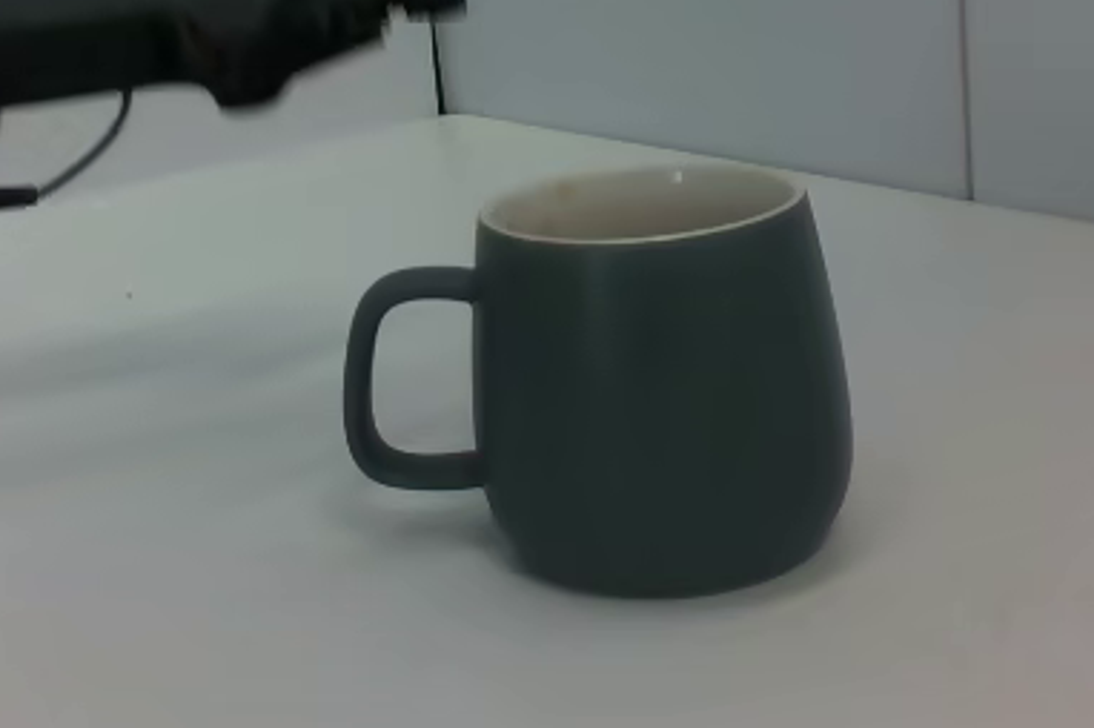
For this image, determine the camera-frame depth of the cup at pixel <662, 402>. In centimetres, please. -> Roughly 40.4 centimetres.
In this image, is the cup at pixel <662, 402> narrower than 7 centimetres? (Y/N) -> N.
